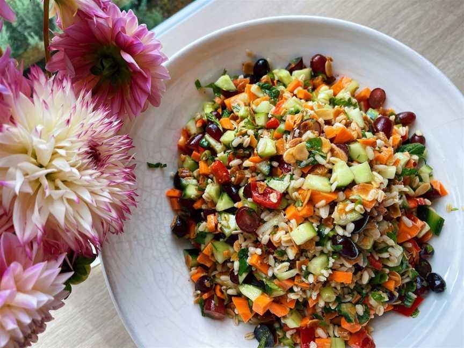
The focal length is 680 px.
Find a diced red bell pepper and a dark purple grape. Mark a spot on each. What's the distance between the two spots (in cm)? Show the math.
Diced red bell pepper: pixel (266, 196), depth ≈ 46.8 cm
Dark purple grape: pixel (346, 247), depth ≈ 45.4 cm
Gap across the image ≈ 6.2 cm
Depth gap = 46.8 - 45.4 = 1.4 cm
Straight-line distance = sqrt(gap across the image^2 + depth gap^2) = sqrt(6.2^2 + 1.4^2) = 6.4 cm
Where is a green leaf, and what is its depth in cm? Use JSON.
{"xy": [412, 149], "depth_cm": 51.4}
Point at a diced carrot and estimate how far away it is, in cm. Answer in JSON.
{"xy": [323, 196], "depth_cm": 45.4}
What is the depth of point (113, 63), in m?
0.418
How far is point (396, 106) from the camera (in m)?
0.534
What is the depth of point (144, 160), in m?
0.498
